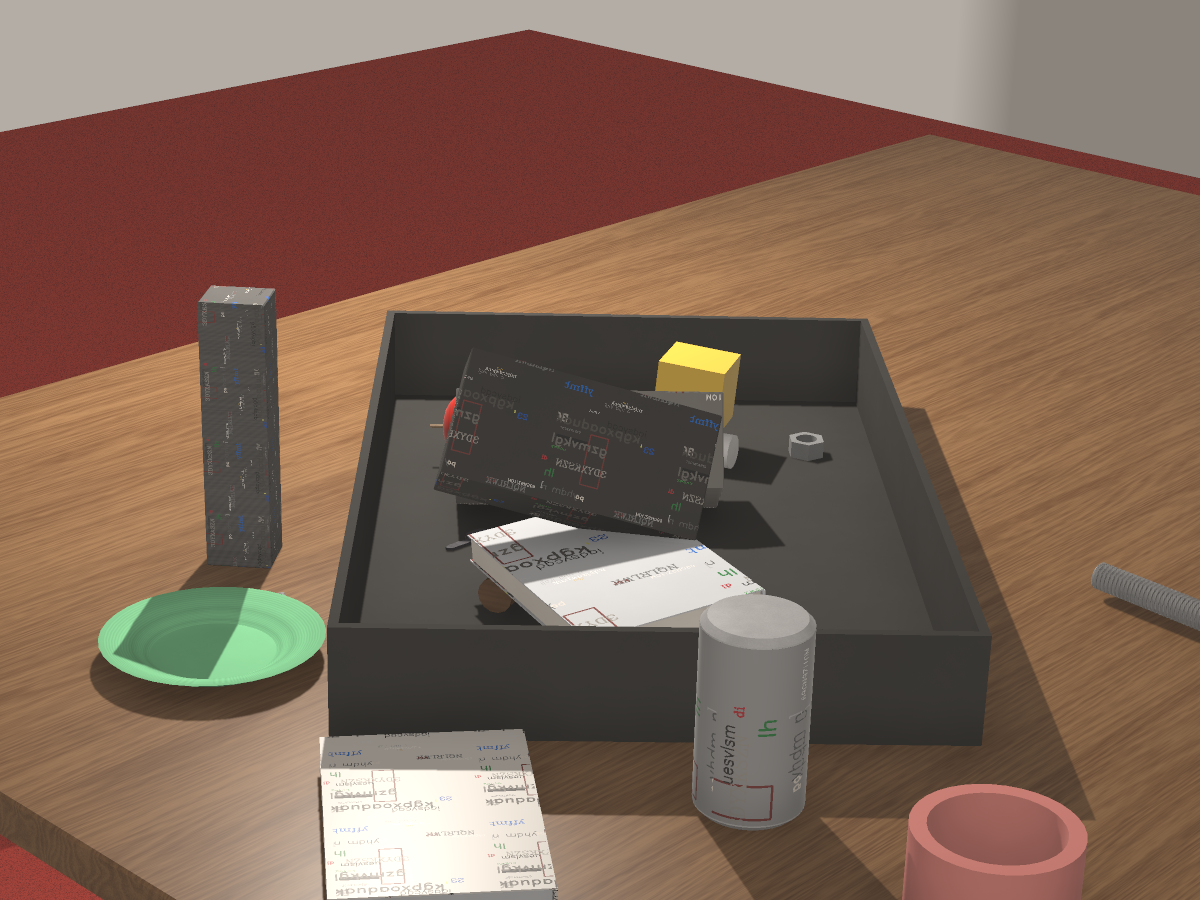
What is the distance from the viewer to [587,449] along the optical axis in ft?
5.301

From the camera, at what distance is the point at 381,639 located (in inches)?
56.84

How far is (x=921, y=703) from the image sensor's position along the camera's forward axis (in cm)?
146.8

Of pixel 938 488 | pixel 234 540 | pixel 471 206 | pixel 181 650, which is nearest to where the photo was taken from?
pixel 181 650

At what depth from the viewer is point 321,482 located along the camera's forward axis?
184.4 cm

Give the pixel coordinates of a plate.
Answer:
[211,636]

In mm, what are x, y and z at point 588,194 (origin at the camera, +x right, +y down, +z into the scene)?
(-29, -636, 5994)

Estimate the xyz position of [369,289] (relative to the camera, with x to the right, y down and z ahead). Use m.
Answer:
(-0.502, -0.349, 5.240)

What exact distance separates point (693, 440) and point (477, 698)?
271 millimetres

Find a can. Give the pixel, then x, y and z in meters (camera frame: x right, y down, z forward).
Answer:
[753,711], at (0.086, 0.146, 1.346)

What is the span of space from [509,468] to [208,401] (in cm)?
21.9

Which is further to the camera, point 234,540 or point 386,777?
point 234,540

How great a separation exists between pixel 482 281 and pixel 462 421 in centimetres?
73.2

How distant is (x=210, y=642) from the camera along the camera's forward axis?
157.6 cm

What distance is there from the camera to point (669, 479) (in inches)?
63.77

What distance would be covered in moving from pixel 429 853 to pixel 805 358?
2.641 ft

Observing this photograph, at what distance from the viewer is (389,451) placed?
6.230 feet

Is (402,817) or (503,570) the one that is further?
(503,570)

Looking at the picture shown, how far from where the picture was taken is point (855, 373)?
2.020m
